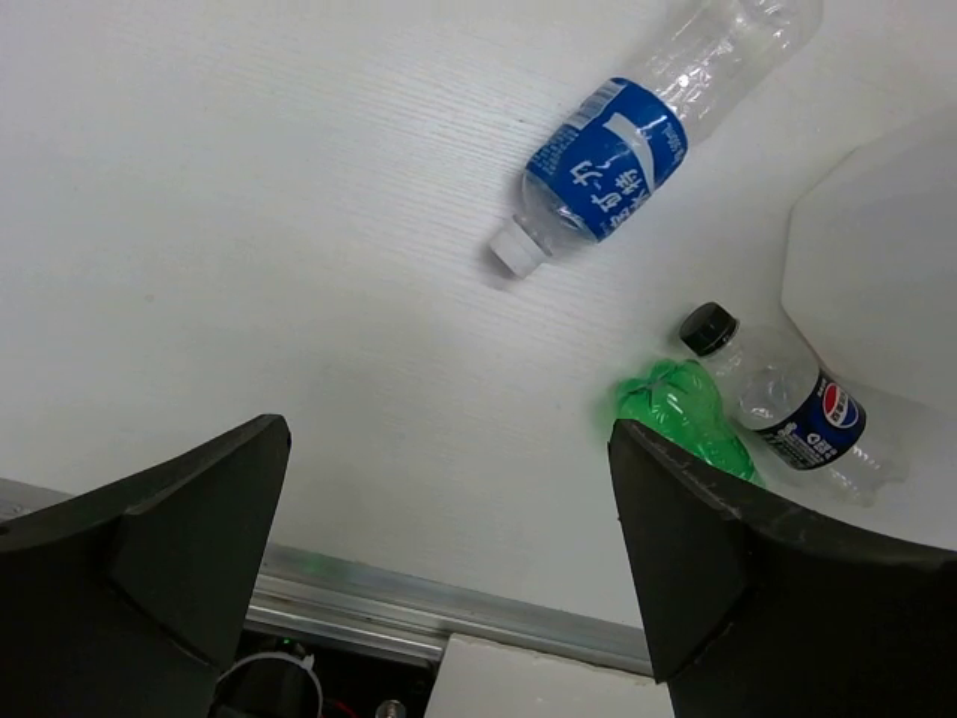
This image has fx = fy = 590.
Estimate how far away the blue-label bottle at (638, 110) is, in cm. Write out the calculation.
Actual size: about 5.6 cm
Edge pixels: (608, 80), (684, 156)
Size in the image = sqrt((684 - 608)^2 + (156 - 80)^2) = 107 px
Depth = focal length * actual size / size in the image = 590 * 5.6 / 107 = 30.9 cm
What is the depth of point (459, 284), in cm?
35.8
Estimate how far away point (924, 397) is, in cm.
31.1
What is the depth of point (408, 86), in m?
0.341
